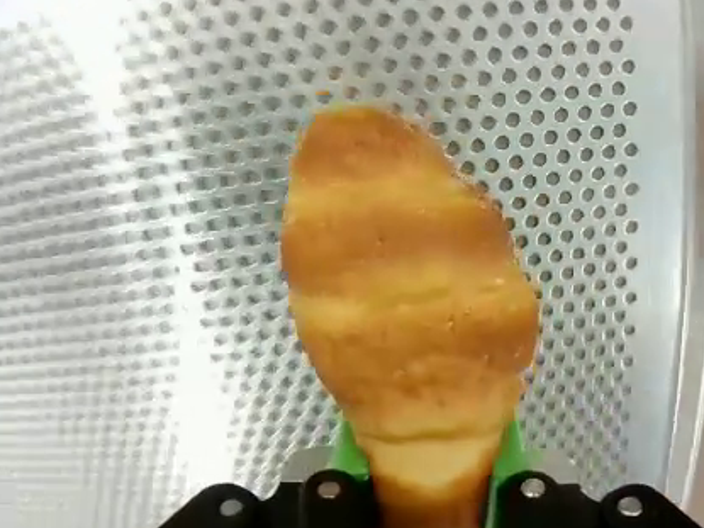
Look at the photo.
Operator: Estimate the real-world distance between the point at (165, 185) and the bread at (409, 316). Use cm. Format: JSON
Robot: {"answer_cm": 11.9}
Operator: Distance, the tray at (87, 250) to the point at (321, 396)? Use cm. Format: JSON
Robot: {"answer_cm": 10.1}
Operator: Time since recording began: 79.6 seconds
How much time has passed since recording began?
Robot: 79.6 seconds
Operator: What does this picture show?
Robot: A gripper with green and black fingers is holding a golden-brown piece of bread or pastry over a shiny perforated metal surface.
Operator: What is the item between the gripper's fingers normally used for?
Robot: Eating
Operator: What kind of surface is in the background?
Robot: Shiny metal with many small holes
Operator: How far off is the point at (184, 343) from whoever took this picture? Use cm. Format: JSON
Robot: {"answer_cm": 22.1}
